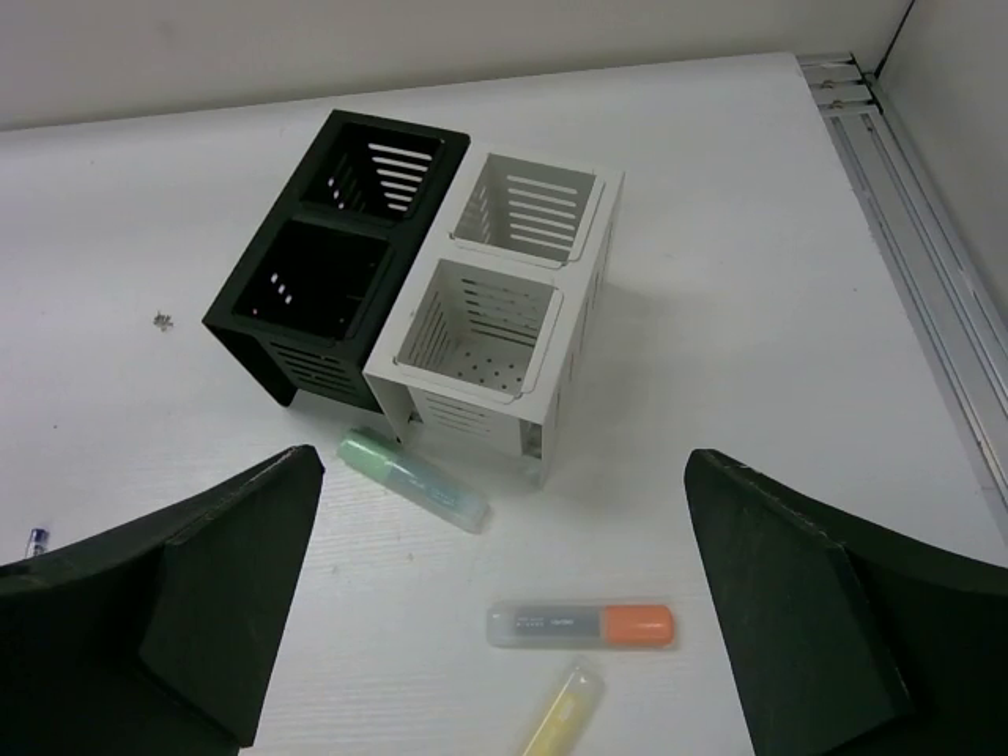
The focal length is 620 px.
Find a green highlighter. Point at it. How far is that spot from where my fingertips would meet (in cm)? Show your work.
Where the fingertips would meet: pixel (498, 462), depth ≈ 14.9 cm
Green highlighter: pixel (407, 476), depth ≈ 44.1 cm
Ahead = object depth - fingertip depth = 44.1 - 14.9 = 29.2 cm
Right of the fingertips ≈ -6.5 cm
Down from the fingertips ≈ 5.1 cm
Distance = √(ahead² + right² + down²) = √(29.2² + (-6.5)² + 5.1²) = 30.3 cm
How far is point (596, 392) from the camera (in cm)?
46.9
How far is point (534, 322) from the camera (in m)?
0.42
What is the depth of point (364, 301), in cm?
36.5
